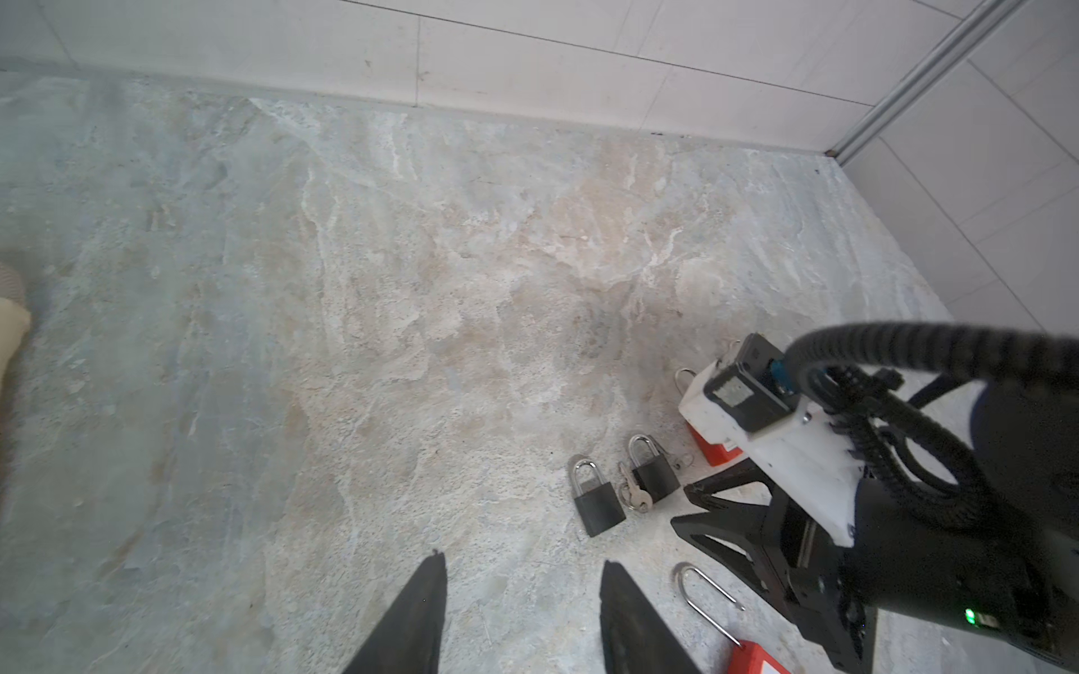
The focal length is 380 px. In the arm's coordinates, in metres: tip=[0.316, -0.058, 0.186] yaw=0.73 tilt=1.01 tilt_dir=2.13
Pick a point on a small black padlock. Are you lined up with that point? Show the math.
Small black padlock: pixel (597, 501)
Going straight down, the gripper lands at: (441, 586)
Gap right in the image ~ 0.110 m
Gap up in the image ~ 0.051 m
Image right, in the arm's axes = (cos(yaw), sin(yaw)) = (cos(0.73), sin(0.73)) = (0.745, 0.667)
Image up, in the arm's axes = (-sin(yaw), cos(yaw)) = (-0.667, 0.745)
Move = gap right * image right + gap up * image up = 0.110 * (0.745, 0.667) + 0.051 * (-0.667, 0.745) = (0.048, 0.111) m
Goal = tip + move = (0.316, -0.058) + (0.048, 0.111) = (0.364, 0.053) m
Length of the move = sqrt(0.048**2 + 0.111**2) = 0.121 m
Lined up (within 0.02 m)? 0.121 >= 0.02, so no
